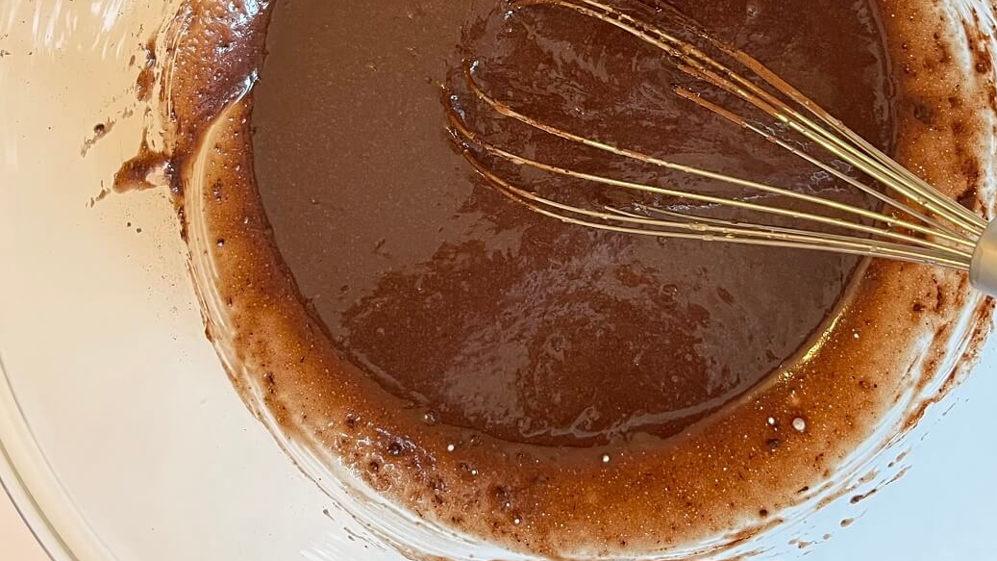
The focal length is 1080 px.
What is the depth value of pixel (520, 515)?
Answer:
259 mm
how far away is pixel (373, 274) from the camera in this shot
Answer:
255 mm
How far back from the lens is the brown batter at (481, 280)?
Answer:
254 mm
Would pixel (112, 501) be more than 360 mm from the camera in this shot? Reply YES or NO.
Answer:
NO
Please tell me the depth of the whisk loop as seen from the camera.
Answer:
252 mm
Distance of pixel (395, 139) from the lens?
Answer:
250 mm
